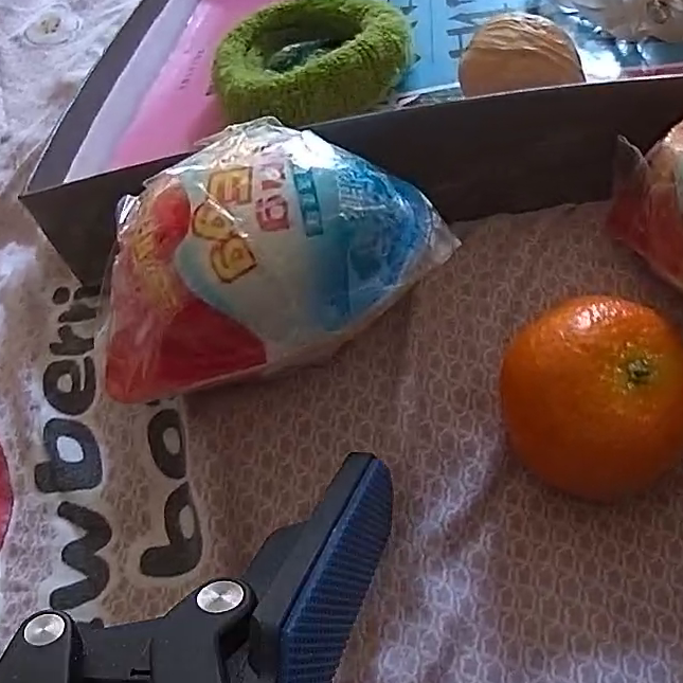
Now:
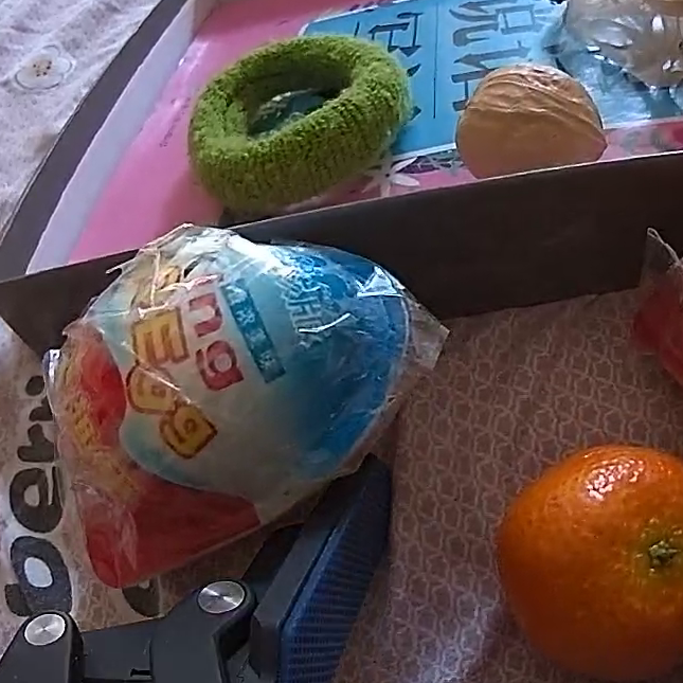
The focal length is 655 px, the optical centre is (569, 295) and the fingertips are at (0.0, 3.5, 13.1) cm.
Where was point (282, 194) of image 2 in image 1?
[304, 119]
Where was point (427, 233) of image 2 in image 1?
[440, 139]
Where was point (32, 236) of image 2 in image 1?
[68, 154]
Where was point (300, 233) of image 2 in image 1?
[333, 139]
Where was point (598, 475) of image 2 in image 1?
[584, 310]
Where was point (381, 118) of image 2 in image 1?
[391, 57]
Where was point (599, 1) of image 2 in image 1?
out of view
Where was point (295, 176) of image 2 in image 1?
[317, 103]
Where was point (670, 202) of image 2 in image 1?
[637, 121]
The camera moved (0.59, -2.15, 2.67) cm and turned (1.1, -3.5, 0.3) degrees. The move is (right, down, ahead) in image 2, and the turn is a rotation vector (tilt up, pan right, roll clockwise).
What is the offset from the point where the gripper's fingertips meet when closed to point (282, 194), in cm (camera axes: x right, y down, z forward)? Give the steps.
Match in image 1: (304, 119)
Lens distortion: noticeable, but triangulation still works here
With the camera's turn undone = (304, 119) rotated by (-1.1, 3.5, -0.3) degrees = (350, 137)
Disparity in x = 350 - 282 = 68 px
Pixels from centre = 350 - 569 = -219 px
Depth = (focal length * move right - pixels from centre * move ahead) / disparity = (655 * 0.59 - (-219) * 2.67) / 68 = (386.45 - (-584.73)) / 68 = 971.18 / 68 = 14.3 cm
Right of the camera ≈ -6.8 cm
Down from the camera ≈ -2.4 cm
Offset = (right, down, depth) - fingertips = (-6.8, -2.4, 14.3) - (0.0, 3.5, 13.1) = (-6.8, -5.9, 1.2) cm
If I closed now, would that point be between the fingertips? no
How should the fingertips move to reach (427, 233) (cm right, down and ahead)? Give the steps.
Match in image 1: (440, 139)
Lens distortion: small
With the camera's turn undone = (440, 139) rotated by (-1.1, 3.5, -0.3) degrees = (481, 154)
Disparity in y = 154 - 233 = -79 px
Pixels from centre = 154 - 295 = -141 px
Depth = (focal length * move down - pixels from centre * move ahead) / disparity = (655 * (-2.15) - (-141) * 2.67) / (-79) = (-1408.25 - (-376.47)) / (-79) = -1031.78 / (-79) = 13.1 cm
Right of the camera = (x - centre x) * depth / focal length = (427 - 569) * 13.1 / 655 = -2.8 cm
Down from the camera = (y - centre y) * depth / focal length = (233 - 295) * 13.1 / 655 = -1.2 cm
Offset = (right, down, depth) - fingertips = (-2.8, -1.2, 13.1) - (0.0, 3.5, 13.1) = (-2.8, -4.7, 0.0) cm
If I closed now, would that point be between the fingertips? no
